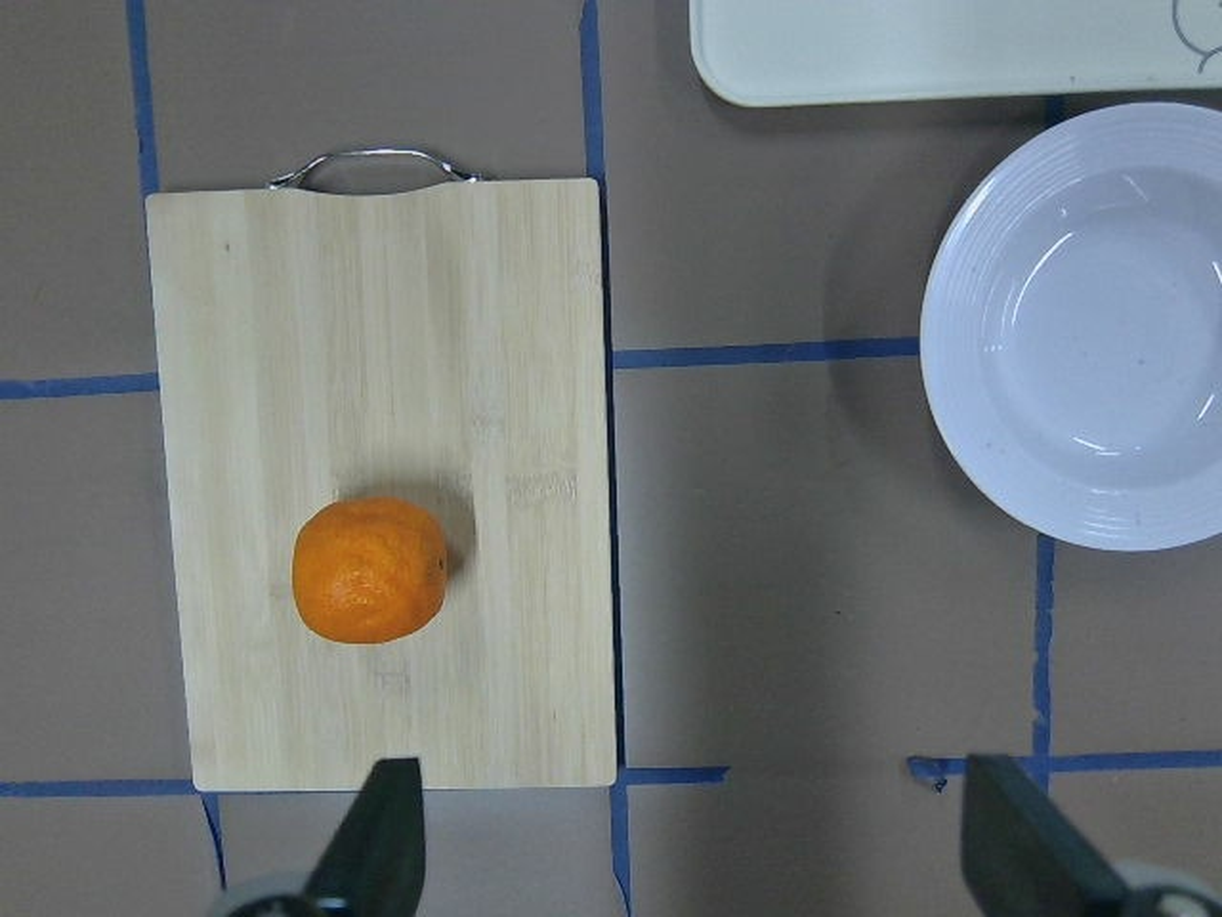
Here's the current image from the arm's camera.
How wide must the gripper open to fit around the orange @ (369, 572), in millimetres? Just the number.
75

